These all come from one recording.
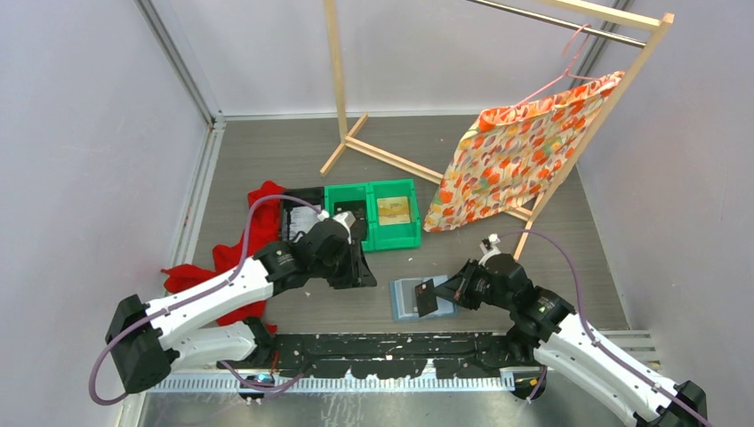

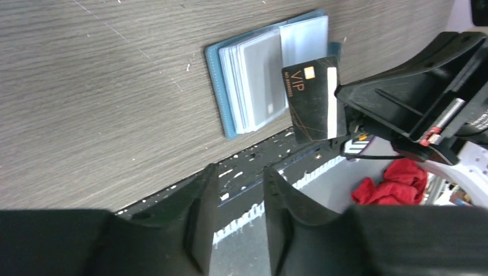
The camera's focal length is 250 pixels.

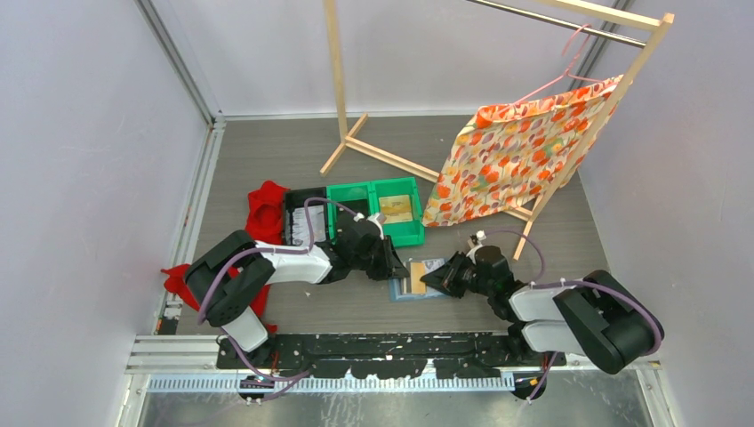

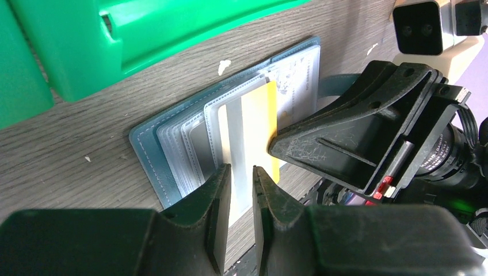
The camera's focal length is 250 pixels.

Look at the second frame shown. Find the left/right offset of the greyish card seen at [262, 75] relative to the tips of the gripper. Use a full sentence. The lateral shift required before the jaws line up with the greyish card seen at [262, 75] is 2.1 cm right.
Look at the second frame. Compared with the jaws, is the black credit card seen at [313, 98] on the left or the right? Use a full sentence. With the gripper as reference, the black credit card seen at [313, 98] sits to the right.
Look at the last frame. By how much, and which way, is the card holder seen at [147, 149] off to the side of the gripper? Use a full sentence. With respect to the gripper tips, the lateral displacement of the card holder seen at [147, 149] is 4.5 cm left.
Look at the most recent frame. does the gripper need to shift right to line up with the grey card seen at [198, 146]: No
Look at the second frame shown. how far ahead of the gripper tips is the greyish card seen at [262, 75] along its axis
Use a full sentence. The forward distance from the fingertips along the gripper's pointing direction to the greyish card seen at [262, 75] is 13.1 cm.
